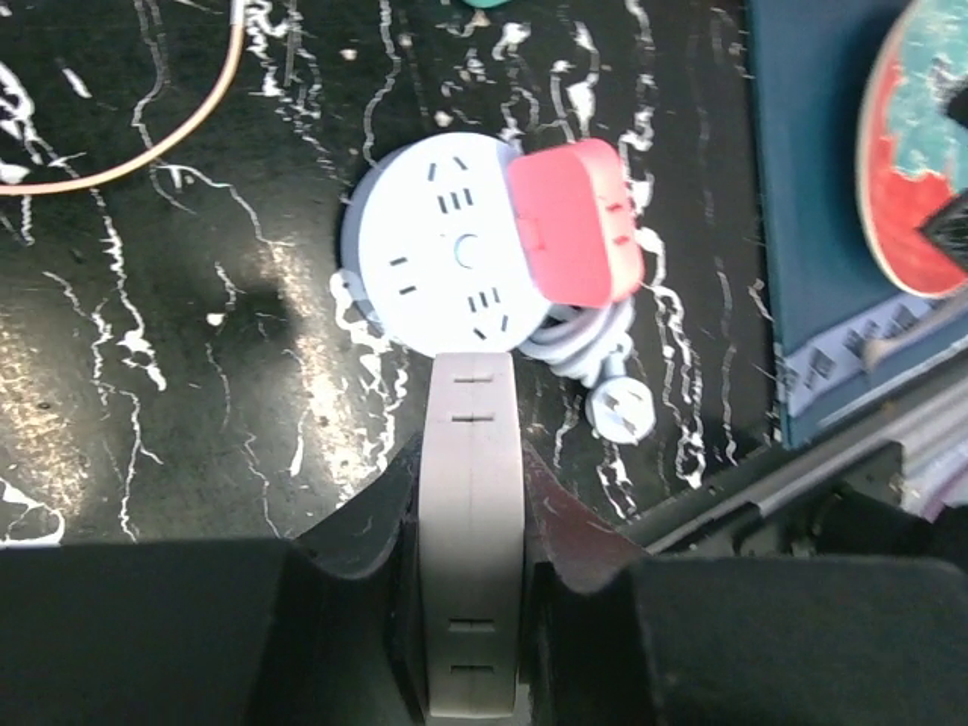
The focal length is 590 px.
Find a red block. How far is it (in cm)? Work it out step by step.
Position in the image: (572, 224)
Edge pixels: (559, 145), (596, 307)
Apparent span = √((596 − 559)² + (307 − 145)²) = 166 px
Actual span ≈ 6.5 cm
Distance from the camera = focal length × actual span / apparent span = 590 × 6.5 / 166 = 23.1 cm
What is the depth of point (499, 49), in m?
0.28
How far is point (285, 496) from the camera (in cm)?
27.4
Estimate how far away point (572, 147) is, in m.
0.22
